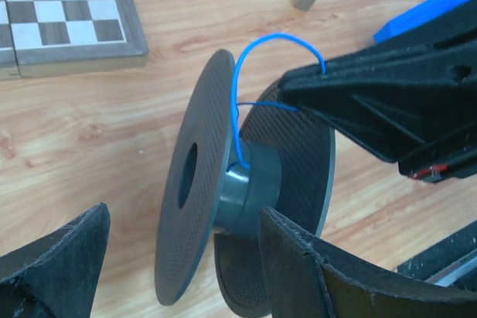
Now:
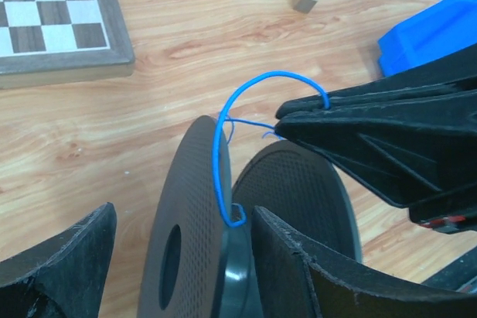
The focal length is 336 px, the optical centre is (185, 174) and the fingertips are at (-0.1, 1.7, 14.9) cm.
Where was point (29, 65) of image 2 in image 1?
[56, 56]
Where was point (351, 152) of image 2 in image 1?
[346, 113]
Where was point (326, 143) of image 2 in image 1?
[324, 106]
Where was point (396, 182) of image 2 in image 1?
[387, 141]
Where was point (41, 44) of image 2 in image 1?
[66, 38]
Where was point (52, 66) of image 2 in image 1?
[75, 57]
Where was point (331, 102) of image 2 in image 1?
[327, 68]
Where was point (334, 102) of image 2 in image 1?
[330, 68]
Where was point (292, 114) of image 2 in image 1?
[293, 80]
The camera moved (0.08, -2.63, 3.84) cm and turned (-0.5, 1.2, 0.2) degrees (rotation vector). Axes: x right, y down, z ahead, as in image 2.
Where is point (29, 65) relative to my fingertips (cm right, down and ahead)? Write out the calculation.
Match in image 1: (56, 56)
Lens distortion: small
Without the rotation = (56, 56) rotated by (0.5, -1.2, -0.2) degrees = (47, 52)
Shift in x = 47 - 29 = 18 px
Pixels from centre = 47 - 185 = -138 px
Depth = (focal length × move right - pixels from centre × move ahead) / shift = (336 × 0.08 - (-138) × 3.84) / 18 = (26.88 - (-529.92)) / 18 = 556.8 / 18 = 30.9 cm
Right of the camera ≈ -14.5 cm
Down from the camera ≈ -10.1 cm
Offset = (right, down, depth) - fingertips = (-14.5, -10.1, 30.9) - (-0.1, 1.7, 14.9) = (-14.4, -11.8, 16.0) cm
If I closed now, would that point be between the fingertips? no
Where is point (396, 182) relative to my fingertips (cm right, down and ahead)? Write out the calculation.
Match in image 1: (387, 141)
Lens distortion: small
Without the rotation = (387, 141) rotated by (0.5, -1.2, -0.2) degrees = (378, 138)
Shift in y = 138 - 182 = -44 px
Pixels from centre = 138 - 174 = -36 px
Depth = (focal length × move down - pixels from centre × move ahead) / shift = (336 × (-2.63) - (-36) × 3.84) / (-44) = (-883.68 - (-138.24)) / (-44) = -745.44 / (-44) = 16.9 cm
Right of the camera ≈ 10.7 cm
Down from the camera ≈ 0.5 cm
Offset = (right, down, depth) - fingertips = (10.7, 0.5, 16.9) - (-0.1, 1.7, 14.9) = (10.8, -1.2, 2.0) cm
If I closed now, would that point be between the fingertips? no
